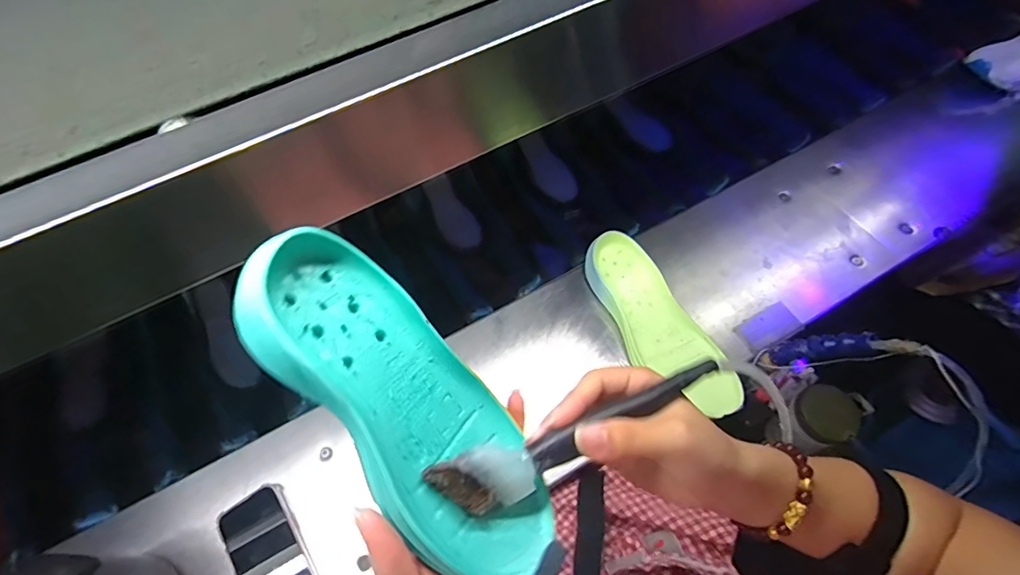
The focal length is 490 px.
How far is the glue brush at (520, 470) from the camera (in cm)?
26.0
